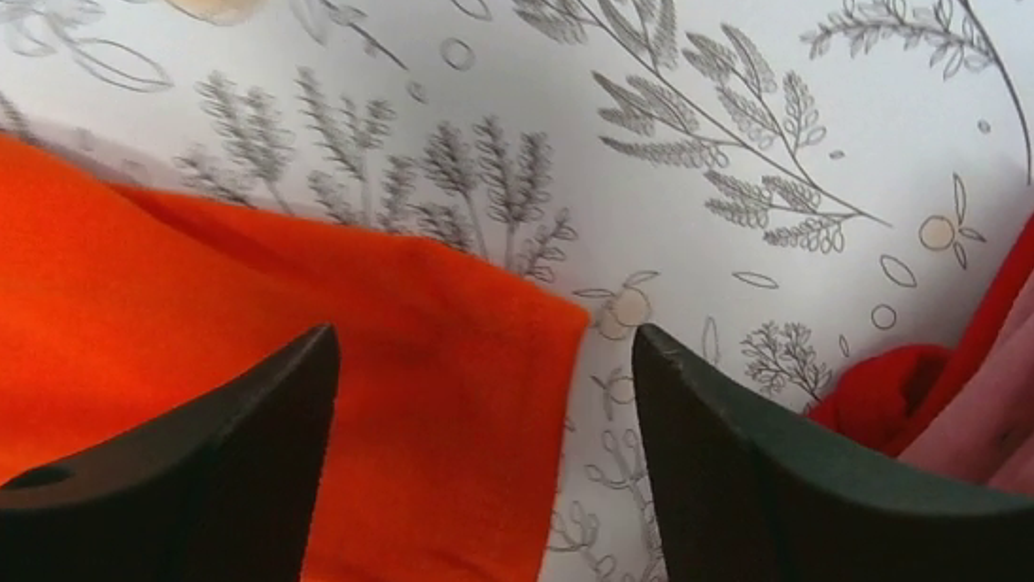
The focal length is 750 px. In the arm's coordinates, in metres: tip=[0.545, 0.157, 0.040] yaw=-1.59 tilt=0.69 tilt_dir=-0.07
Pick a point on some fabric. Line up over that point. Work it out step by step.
Fabric: at (1016, 433)
Going straight down, the gripper lands at: (481, 316)
Gap right in the image ≈ 0.099 m
Gap up in the image ≈ -0.014 m
Image right, in the arm's axes = (cos(yaw), sin(yaw)) = (cos(-1.59), sin(-1.59)) = (-0.019, -1.000)
Image up, in the arm's axes = (-sin(yaw), cos(yaw)) = (1.000, -0.019)
Move = gap right * image right + gap up * image up = 0.099 * (-0.019, -1.000) + (-0.014) * (1.000, -0.019) = (-0.016, -0.099) m
Target = tip + move = (0.545, 0.157) + (-0.016, -0.099) = (0.529, 0.058) m
Length of the move = sqrt((-0.016)^2 + (-0.099)^2) = 0.100 m
Already lined up (within 0.02 m)? 0.100 >= 0.02, so no
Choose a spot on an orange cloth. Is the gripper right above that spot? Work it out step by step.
Orange cloth: at (63, 303)
Going straight down, the gripper lands at: (481, 316)
Gap right in the image ≈ -0.089 m
Gap up in the image ≈ 0.005 m
Image right, in the arm's axes = (cos(yaw), sin(yaw)) = (cos(-1.59), sin(-1.59)) = (-0.019, -1.000)
Image up, in the arm's axes = (-sin(yaw), cos(yaw)) = (1.000, -0.019)
Move = gap right * image right + gap up * image up = -0.089 * (-0.019, -1.000) + 0.005 * (1.000, -0.019) = (0.007, 0.089) m
Target = tip + move = (0.545, 0.157) + (0.007, 0.089) = (0.552, 0.246) m
Length of the move = sqrt(0.007^2 + 0.089^2) = 0.089 m
Lined up (within 0.02 m)? 0.089 >= 0.02, so no
